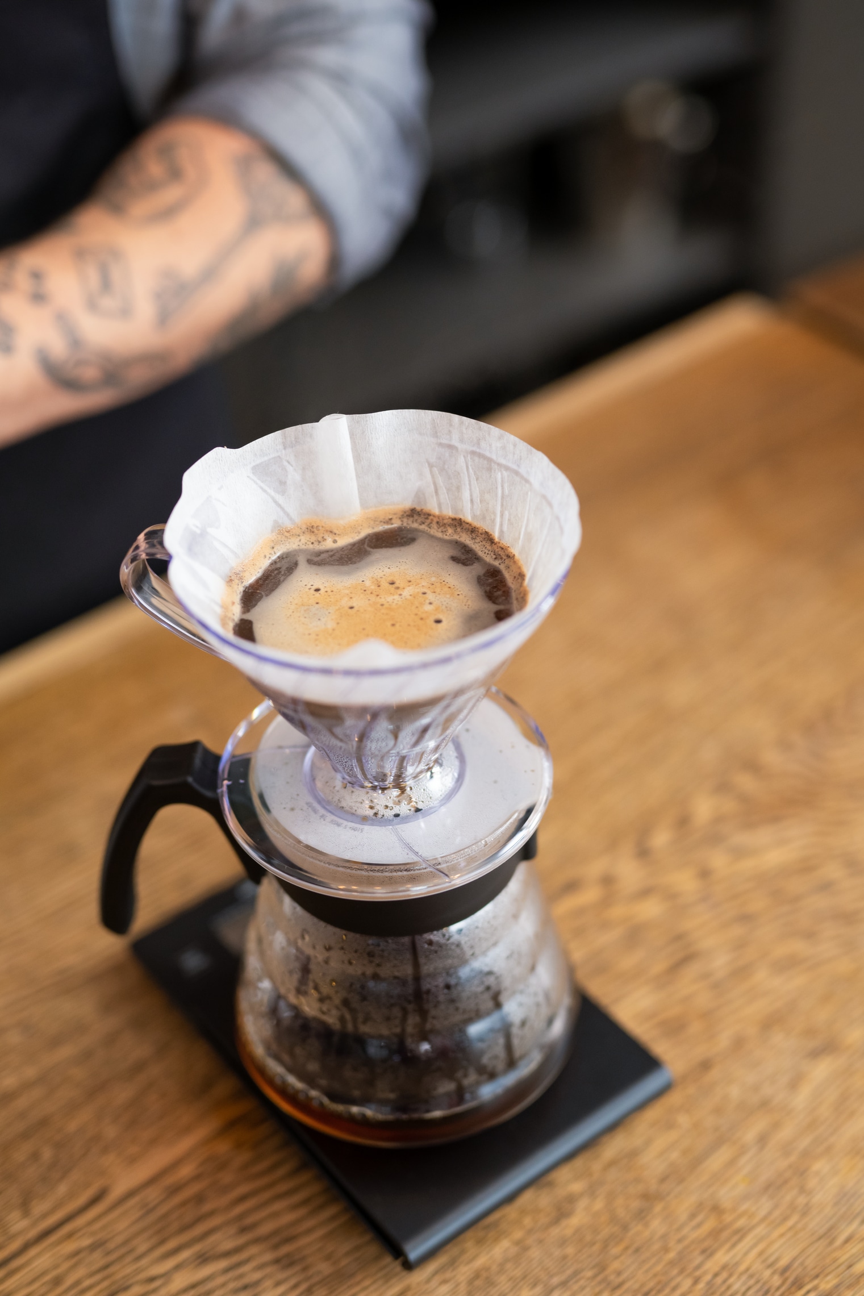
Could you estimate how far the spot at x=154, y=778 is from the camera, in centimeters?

56.0 centimeters.

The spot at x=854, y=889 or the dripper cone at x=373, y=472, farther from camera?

The spot at x=854, y=889.

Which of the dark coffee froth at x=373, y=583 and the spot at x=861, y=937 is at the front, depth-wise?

The dark coffee froth at x=373, y=583.

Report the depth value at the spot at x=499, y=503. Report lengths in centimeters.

50.7 centimeters.

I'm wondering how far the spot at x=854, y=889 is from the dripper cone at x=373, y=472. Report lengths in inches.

11.2 inches.

